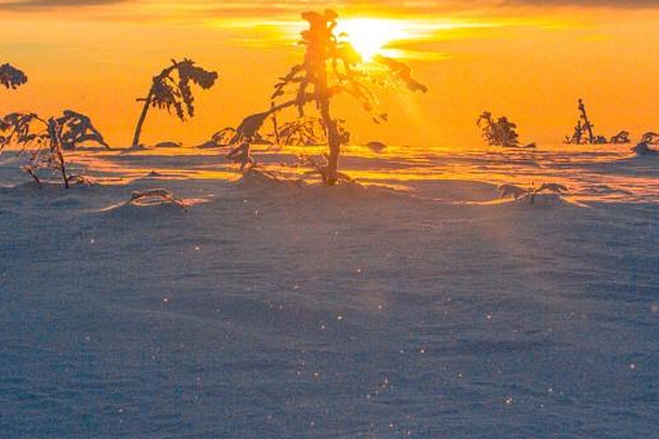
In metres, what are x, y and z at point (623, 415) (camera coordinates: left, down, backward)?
(-1.49, 0.99, -5.23)

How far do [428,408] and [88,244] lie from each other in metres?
4.90

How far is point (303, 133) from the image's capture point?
31545mm

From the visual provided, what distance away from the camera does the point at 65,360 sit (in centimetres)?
597

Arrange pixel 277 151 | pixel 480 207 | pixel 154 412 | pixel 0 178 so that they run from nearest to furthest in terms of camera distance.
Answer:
pixel 154 412 < pixel 480 207 < pixel 0 178 < pixel 277 151

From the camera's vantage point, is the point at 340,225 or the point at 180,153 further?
the point at 180,153

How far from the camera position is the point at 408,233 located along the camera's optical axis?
10.0 m

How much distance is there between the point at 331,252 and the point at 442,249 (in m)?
0.99

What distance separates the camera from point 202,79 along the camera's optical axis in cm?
3159

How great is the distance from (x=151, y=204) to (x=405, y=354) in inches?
216

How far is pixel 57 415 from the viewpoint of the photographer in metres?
5.15

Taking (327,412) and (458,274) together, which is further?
(458,274)

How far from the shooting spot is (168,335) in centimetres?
653

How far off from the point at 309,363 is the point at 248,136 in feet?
23.0

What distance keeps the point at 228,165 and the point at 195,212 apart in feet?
18.7

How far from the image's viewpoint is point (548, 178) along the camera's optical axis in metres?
15.2

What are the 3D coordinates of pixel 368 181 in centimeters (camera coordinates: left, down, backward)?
(-53, -51, -1390)

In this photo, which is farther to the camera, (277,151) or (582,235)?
(277,151)

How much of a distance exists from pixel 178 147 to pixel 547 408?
17.9 meters

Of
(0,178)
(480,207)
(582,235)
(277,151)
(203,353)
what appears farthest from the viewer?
(277,151)

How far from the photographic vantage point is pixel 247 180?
13.3 meters

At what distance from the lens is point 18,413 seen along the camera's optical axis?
5131 mm

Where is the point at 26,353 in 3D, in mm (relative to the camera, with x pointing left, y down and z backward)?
(1738, 765, -6083)
